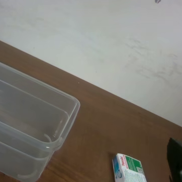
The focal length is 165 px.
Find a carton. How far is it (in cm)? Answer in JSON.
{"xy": [129, 169], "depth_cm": 29.3}
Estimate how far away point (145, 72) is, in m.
0.581
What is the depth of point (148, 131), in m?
0.498
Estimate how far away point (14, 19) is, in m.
0.633
